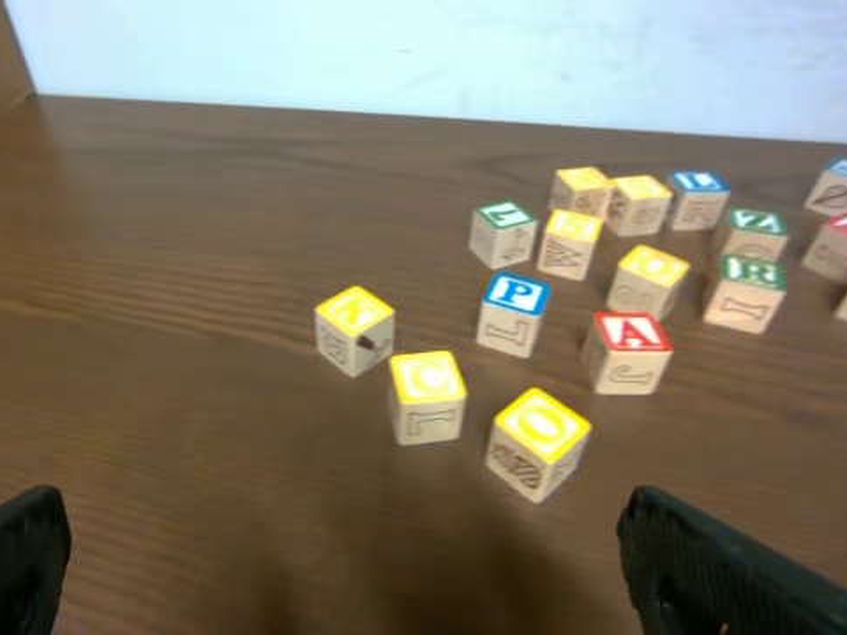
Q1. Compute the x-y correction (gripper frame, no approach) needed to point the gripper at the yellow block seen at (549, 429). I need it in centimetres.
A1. right 8.7 centimetres, down 7.3 centimetres

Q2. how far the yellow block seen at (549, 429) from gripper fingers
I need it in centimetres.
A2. about 16.5 centimetres

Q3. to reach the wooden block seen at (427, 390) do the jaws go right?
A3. yes

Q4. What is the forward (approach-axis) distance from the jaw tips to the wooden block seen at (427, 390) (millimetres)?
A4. about 143 millimetres

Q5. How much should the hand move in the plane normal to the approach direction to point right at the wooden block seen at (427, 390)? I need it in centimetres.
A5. right 4.0 centimetres, down 6.8 centimetres

